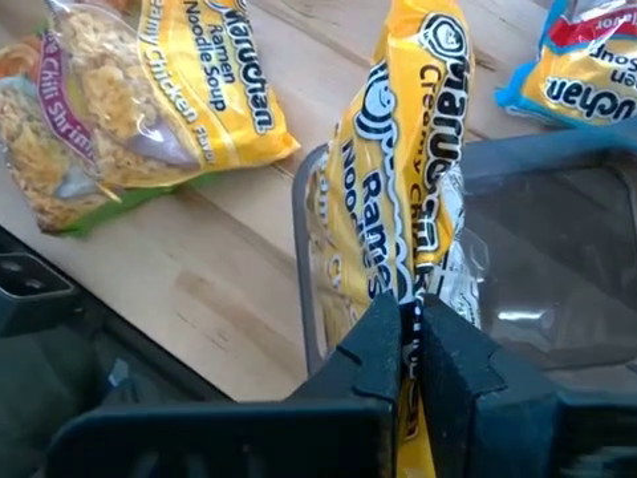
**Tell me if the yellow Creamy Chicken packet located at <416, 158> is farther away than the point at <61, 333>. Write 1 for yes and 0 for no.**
0

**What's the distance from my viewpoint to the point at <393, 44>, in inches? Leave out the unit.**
4.2

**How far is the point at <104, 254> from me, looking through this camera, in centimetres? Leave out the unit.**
30.9

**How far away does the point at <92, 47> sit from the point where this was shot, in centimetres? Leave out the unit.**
25.6

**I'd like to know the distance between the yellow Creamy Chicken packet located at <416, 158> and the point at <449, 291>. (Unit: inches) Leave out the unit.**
1.3

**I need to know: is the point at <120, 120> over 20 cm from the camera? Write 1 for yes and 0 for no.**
1

